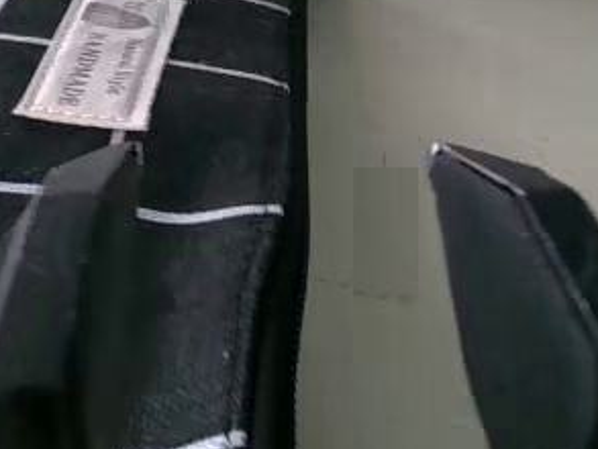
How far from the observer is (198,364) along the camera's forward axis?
120 millimetres

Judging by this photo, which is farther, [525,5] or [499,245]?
[525,5]

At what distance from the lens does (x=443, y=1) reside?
0.837 feet

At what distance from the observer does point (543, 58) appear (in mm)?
243

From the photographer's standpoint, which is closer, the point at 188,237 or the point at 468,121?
the point at 188,237

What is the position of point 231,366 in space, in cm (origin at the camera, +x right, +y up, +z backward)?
(-1.0, -2.1, -12.1)

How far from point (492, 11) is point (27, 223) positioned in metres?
0.215

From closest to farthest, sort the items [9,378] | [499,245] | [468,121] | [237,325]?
[9,378] → [499,245] → [237,325] → [468,121]

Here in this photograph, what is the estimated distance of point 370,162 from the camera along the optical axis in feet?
0.658

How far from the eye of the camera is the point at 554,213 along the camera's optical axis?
0.075m

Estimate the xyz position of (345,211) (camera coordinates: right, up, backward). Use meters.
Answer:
(0.011, 0.003, -0.188)

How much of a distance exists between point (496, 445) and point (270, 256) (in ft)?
0.219

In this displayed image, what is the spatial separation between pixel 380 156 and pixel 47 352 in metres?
0.152

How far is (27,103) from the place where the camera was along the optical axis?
0.470 ft

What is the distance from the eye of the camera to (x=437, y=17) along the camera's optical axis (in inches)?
9.76

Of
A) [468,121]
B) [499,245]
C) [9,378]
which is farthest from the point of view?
[468,121]

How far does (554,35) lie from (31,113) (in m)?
0.173

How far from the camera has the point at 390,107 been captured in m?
0.215

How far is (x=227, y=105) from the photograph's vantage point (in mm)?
158

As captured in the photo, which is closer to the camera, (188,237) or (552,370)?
(552,370)

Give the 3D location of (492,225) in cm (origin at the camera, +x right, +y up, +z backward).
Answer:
(1.9, 0.0, -8.1)

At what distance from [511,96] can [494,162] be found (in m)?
0.144
